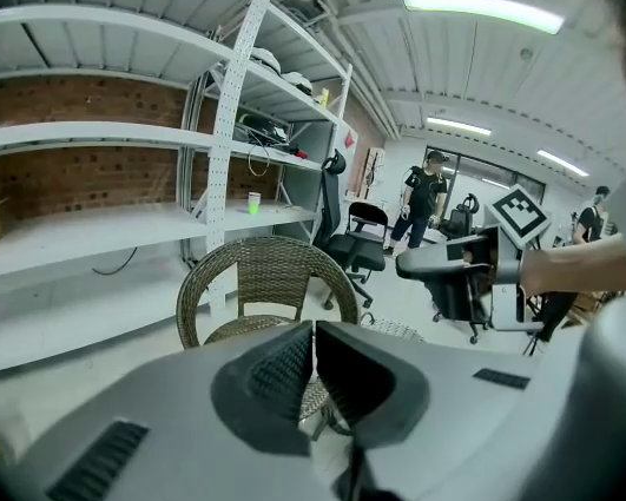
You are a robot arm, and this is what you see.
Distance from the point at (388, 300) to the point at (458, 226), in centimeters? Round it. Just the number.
360
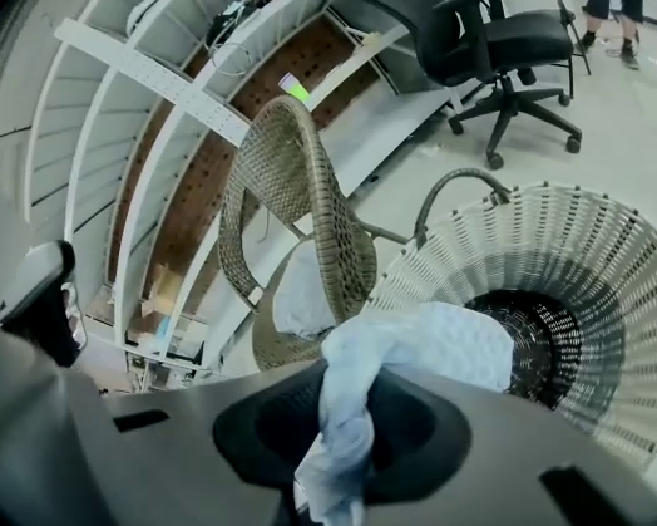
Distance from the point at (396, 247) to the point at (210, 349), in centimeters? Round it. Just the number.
192
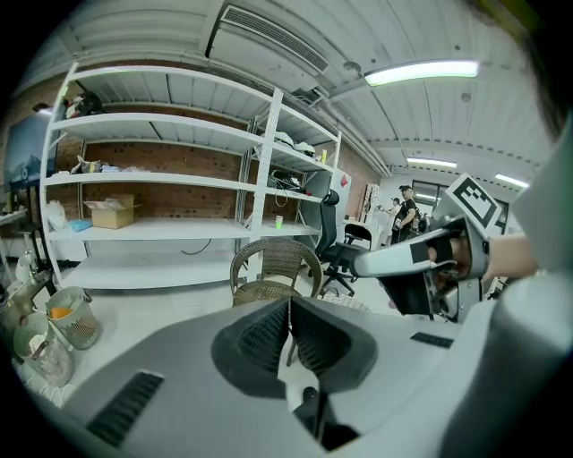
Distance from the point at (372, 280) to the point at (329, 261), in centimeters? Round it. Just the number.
103
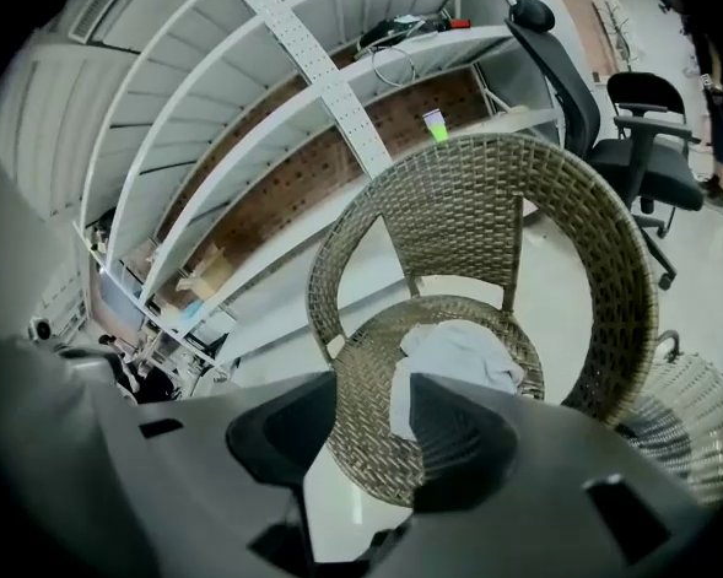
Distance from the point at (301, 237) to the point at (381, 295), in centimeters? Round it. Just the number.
59
